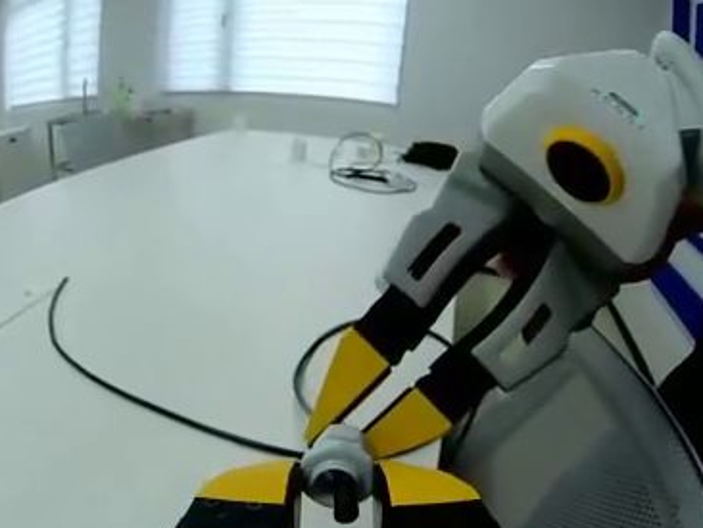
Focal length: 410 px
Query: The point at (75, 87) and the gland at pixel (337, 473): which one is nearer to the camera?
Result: the gland at pixel (337, 473)
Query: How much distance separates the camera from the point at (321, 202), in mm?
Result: 1017 millimetres
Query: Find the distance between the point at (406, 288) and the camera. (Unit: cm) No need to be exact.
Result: 16 centimetres
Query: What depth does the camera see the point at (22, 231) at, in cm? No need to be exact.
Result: 70 centimetres
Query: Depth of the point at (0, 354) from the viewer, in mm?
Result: 364 millimetres
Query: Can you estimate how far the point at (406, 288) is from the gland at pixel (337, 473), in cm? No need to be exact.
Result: 8 centimetres
